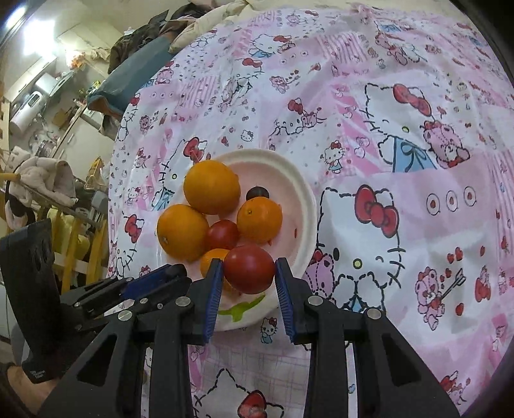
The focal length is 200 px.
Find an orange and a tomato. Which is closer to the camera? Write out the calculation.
Orange: at (211, 186), depth ~ 19.4 cm
Tomato: at (249, 267), depth ~ 11.2 cm
Comparison: 11.2 < 19.4
Answer: tomato
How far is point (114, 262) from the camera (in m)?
0.270
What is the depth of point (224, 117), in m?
0.287
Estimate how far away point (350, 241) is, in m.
0.140
